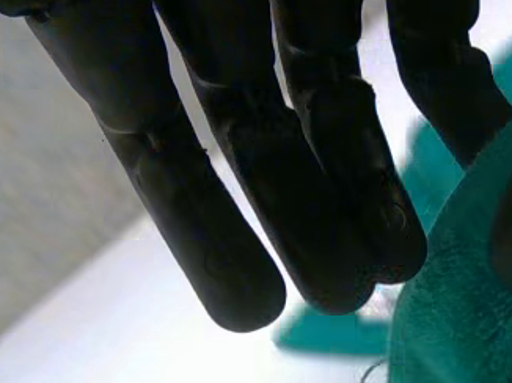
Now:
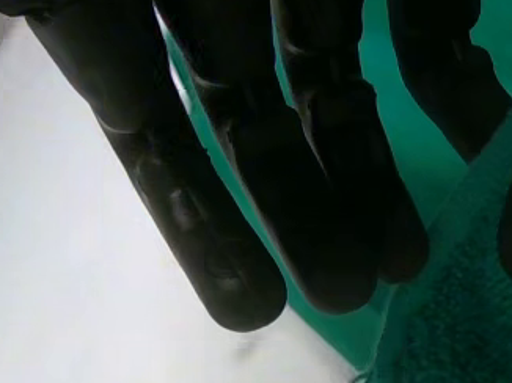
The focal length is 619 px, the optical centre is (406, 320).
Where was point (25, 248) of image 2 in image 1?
out of view
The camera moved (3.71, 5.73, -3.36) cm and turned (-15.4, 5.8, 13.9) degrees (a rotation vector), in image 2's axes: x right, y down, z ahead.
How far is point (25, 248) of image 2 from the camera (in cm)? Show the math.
Match in image 1: out of view, so can't triangulate
Estimated depth: about 42.3 cm
